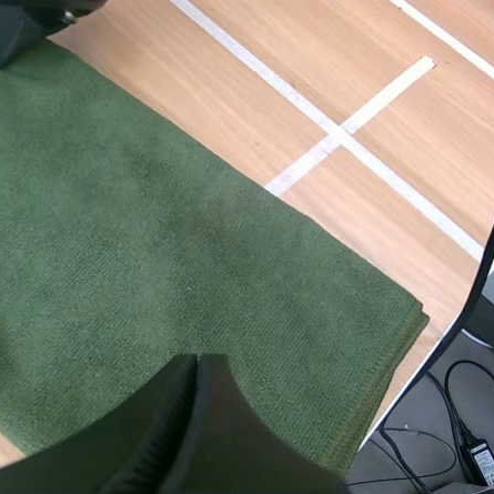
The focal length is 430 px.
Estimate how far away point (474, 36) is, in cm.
39.1
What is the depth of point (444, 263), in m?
0.292
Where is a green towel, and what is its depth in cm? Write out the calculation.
Position in the image: (72, 247)
Opposite edges: (2, 432), (201, 147)
Span in pixels = √((201 − 2)² + (432 − 147)²) = 348 px
Actual span ≈ 20.6 cm
Depth = focal length × actual span / span in pixels = 430 × 20.6 / 348 = 25.5 cm
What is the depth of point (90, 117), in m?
0.294
